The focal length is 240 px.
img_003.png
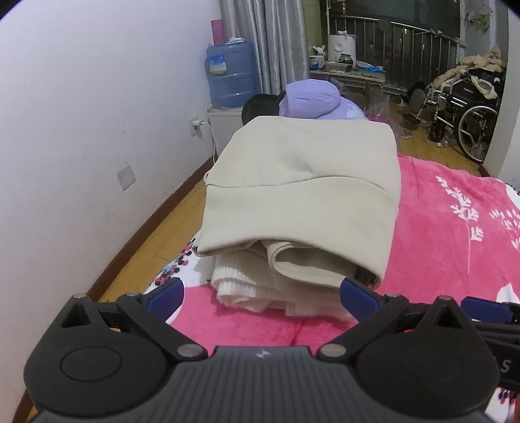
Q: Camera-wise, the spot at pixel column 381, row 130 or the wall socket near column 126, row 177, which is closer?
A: spot at pixel column 381, row 130
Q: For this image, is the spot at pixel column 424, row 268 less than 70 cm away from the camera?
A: Yes.
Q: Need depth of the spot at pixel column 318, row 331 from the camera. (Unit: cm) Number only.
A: 23.9
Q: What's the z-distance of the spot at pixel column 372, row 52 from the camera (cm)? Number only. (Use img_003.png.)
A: 205.2
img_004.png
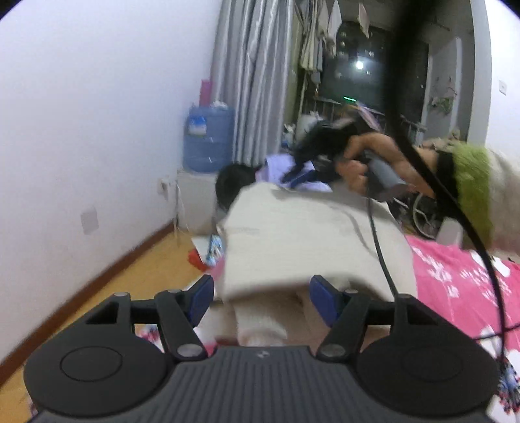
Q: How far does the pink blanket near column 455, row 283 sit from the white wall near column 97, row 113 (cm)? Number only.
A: 116.9
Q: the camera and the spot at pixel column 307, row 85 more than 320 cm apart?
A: No.
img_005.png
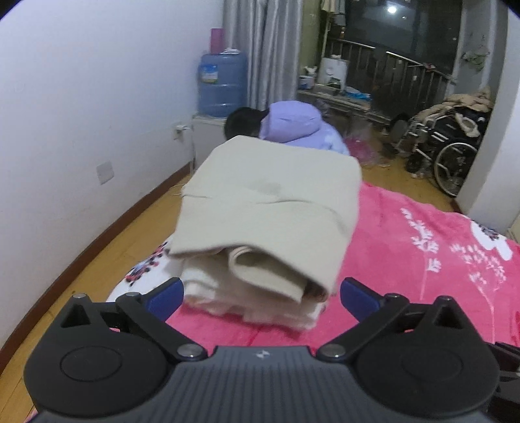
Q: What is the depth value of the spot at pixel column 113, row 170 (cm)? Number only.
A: 89.4
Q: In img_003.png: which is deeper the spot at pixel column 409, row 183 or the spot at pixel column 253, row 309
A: spot at pixel column 409, row 183
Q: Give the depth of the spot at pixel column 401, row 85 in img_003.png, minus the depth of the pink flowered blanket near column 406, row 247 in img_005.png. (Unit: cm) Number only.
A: 175.1
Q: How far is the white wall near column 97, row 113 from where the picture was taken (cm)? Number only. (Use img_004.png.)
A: 65.7
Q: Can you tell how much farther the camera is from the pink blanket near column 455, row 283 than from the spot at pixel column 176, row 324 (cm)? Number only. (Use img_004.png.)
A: 31.6
